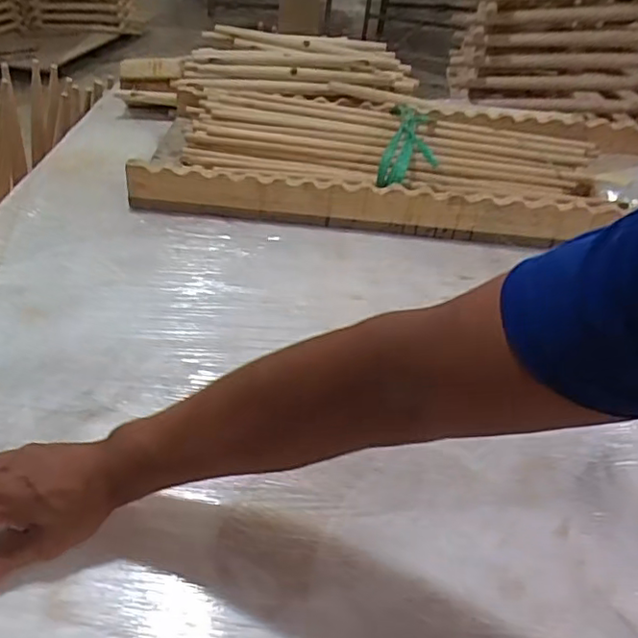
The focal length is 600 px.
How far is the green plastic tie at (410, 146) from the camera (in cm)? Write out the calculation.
Edge pixels: (408, 105), (381, 188)
True span ≈ 13.8 cm
Span in the image = √((408 − 381)² + (188 − 105)²) = 87 px
Depth = focal length × true span ÷ span in the image = 600 × 13.8 ÷ 87 = 95.2 cm
